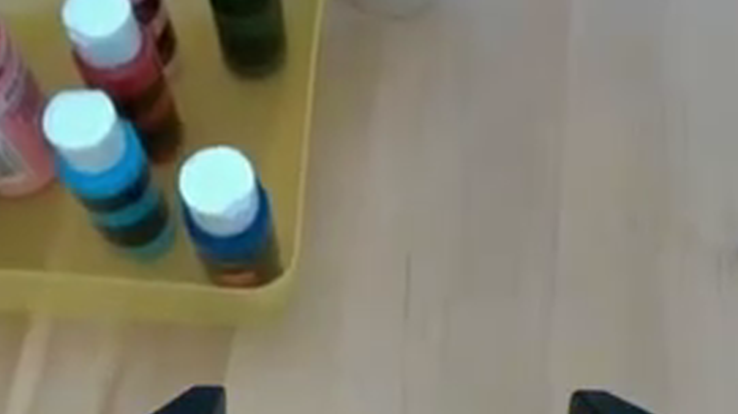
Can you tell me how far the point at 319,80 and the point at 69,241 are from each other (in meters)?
0.15

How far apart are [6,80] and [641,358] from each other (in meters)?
0.29

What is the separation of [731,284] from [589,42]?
5.56 inches

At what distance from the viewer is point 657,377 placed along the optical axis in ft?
1.27

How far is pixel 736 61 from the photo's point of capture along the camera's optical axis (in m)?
0.46

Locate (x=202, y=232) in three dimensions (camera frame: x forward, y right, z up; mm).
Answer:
(323, -62, -10)

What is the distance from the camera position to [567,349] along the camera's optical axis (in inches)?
15.40

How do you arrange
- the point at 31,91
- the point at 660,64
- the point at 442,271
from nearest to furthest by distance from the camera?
1. the point at 31,91
2. the point at 442,271
3. the point at 660,64

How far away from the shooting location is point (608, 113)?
1.457 ft

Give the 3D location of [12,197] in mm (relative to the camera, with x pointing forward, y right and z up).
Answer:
(418, -173, 4)

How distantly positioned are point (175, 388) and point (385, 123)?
0.535 ft

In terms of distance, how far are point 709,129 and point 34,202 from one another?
1.079 ft

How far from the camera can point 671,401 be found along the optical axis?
0.38 metres

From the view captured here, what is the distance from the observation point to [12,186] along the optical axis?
0.41 meters

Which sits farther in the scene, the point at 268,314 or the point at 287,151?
the point at 287,151

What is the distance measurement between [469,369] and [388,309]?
0.148 ft

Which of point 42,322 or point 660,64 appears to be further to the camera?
point 660,64

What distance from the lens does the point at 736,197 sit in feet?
1.39

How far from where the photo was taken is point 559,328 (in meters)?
0.40

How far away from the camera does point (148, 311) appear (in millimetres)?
375

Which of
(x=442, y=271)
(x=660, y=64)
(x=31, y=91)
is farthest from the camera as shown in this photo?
(x=660, y=64)

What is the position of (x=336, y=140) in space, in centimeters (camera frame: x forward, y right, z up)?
(43.6, -1.7, 3.2)
